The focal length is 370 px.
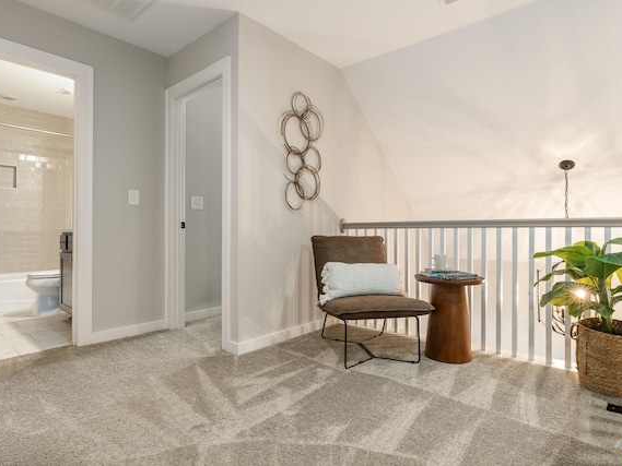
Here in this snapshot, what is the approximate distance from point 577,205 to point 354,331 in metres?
2.53

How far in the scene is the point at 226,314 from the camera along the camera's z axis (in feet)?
8.60

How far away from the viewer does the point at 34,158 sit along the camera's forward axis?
184 inches

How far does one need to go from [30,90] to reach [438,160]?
441cm

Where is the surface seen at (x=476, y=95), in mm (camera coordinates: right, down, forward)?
(1445, -1205, 3165)

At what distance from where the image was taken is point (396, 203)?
14.2ft

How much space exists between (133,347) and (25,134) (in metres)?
3.62

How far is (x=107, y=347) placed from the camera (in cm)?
266

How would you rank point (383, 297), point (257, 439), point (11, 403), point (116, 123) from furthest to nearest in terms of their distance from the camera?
point (116, 123) > point (383, 297) > point (11, 403) > point (257, 439)

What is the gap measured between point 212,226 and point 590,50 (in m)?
3.38

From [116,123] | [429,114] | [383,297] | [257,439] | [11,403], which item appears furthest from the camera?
[429,114]

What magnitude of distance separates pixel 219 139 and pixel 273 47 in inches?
47.4

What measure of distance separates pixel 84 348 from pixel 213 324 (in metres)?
1.02

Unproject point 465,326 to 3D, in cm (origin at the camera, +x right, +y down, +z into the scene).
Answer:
(100, 61, 235)

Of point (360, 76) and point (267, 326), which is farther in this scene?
point (360, 76)

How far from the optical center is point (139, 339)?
2.86 metres

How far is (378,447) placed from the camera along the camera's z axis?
141 cm

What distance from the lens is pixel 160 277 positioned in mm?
3193

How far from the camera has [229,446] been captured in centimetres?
142

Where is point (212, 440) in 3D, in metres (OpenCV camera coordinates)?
(-0.39, 0.83, 1.47)

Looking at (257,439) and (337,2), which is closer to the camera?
(257,439)

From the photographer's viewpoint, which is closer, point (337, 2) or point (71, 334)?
point (337, 2)

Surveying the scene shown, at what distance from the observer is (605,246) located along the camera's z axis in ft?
6.14
